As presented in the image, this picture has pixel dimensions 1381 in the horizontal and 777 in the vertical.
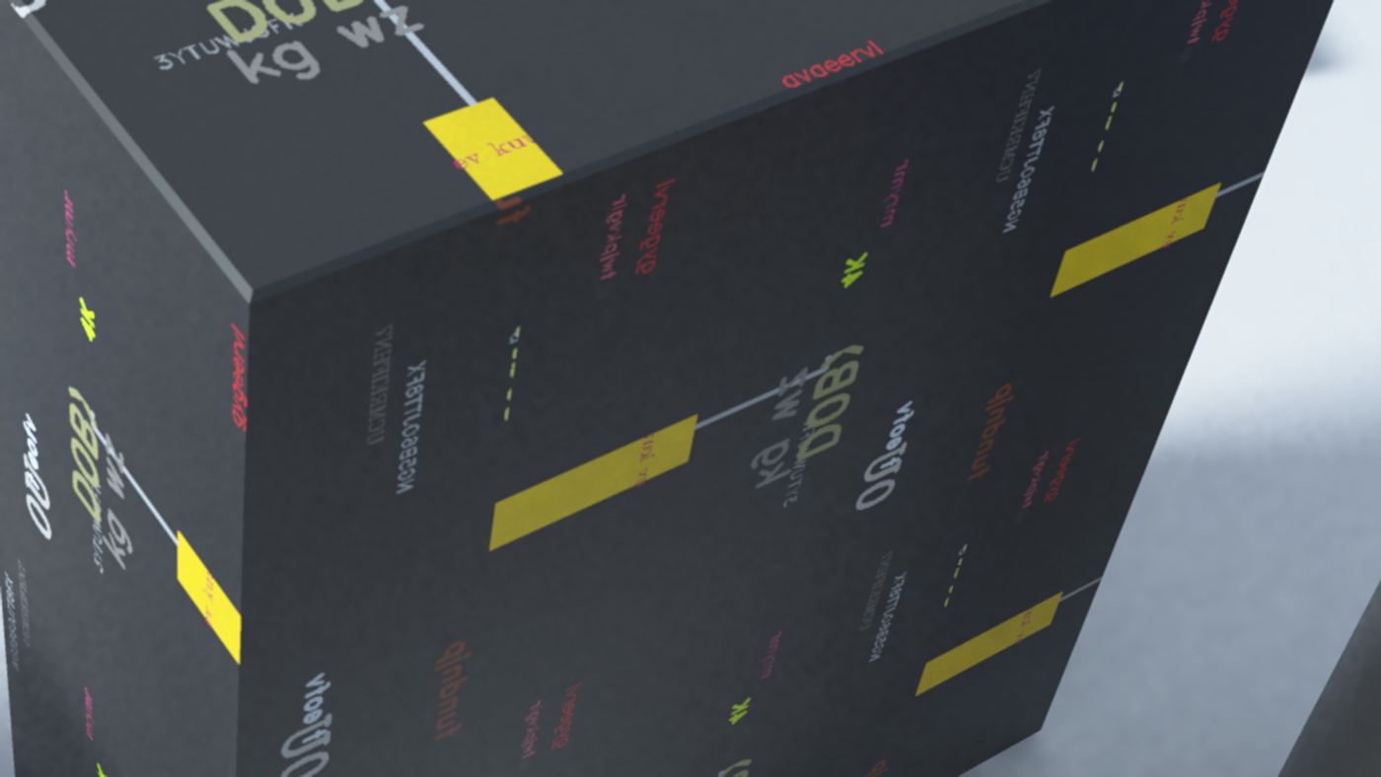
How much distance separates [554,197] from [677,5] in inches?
1.32

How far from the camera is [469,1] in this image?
0.946 feet

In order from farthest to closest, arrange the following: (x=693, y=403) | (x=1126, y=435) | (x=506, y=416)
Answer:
(x=1126, y=435) > (x=693, y=403) > (x=506, y=416)

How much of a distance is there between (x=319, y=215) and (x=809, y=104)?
58mm

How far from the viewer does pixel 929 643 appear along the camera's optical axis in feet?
1.340

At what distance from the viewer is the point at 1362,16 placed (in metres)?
0.624

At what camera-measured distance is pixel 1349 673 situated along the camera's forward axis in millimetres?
386

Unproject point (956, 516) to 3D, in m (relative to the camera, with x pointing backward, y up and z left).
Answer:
(-0.383, -0.019, -0.039)

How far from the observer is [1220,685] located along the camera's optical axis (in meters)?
0.478

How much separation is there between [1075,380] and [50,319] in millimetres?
147

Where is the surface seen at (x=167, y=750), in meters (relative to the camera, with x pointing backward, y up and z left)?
(-0.330, -0.045, 0.065)

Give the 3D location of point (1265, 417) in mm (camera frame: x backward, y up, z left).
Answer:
(-527, -6, -115)

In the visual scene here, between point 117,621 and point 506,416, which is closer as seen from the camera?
point 506,416

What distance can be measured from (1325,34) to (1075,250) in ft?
0.958

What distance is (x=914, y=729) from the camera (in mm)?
428

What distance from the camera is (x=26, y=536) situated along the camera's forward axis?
34.8cm

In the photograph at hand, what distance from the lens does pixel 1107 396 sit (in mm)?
387

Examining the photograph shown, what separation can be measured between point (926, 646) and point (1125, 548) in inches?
3.95

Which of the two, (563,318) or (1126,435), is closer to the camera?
(563,318)

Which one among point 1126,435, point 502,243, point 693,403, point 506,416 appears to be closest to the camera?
point 502,243

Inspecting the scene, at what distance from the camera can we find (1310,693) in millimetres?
480

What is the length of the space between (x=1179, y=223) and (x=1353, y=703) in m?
0.076
